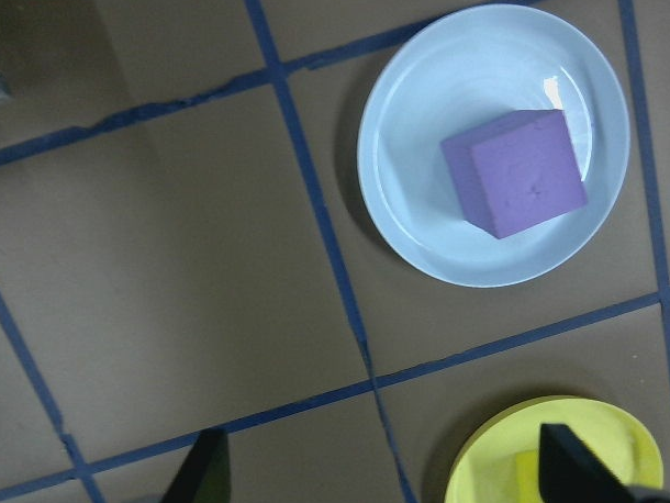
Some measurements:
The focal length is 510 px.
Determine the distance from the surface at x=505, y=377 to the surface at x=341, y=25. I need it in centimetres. about 29.1 cm
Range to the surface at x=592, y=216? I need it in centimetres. about 36.5 cm
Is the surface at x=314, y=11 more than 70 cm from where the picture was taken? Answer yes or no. no
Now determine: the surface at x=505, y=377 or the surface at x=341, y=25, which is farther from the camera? the surface at x=505, y=377
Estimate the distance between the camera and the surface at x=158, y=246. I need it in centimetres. about 36.2 cm
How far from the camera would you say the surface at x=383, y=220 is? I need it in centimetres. about 35.4 cm
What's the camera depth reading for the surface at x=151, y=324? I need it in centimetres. about 37.7 cm
